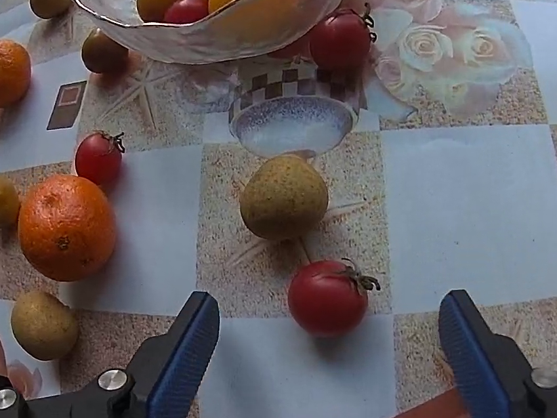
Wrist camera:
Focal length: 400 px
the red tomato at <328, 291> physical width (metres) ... 0.022
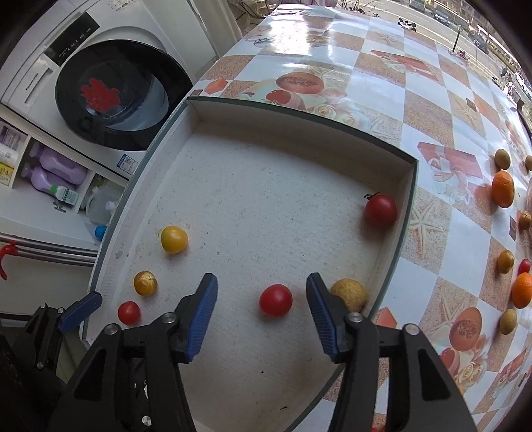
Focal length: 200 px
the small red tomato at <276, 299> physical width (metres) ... 0.021
